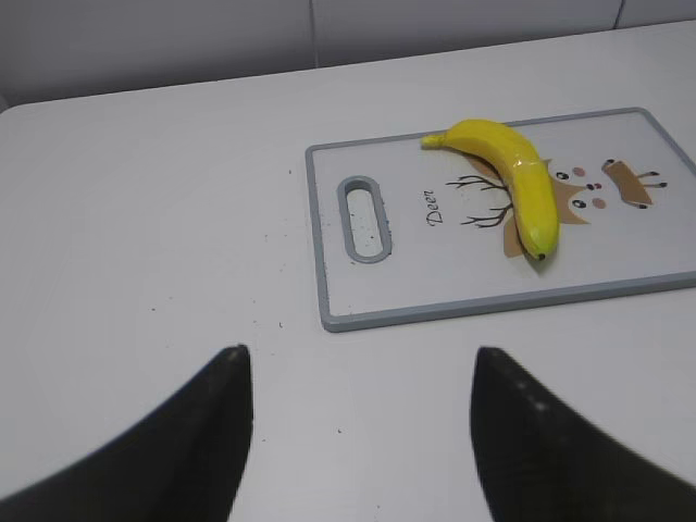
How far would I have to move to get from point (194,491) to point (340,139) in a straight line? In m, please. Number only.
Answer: 0.519
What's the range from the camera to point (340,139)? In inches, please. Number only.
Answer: 22.7
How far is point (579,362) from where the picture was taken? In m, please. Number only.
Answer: 0.389
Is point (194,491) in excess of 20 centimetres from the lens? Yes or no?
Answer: No
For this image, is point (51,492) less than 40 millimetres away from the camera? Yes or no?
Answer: No
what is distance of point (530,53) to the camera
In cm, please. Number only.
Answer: 67.4
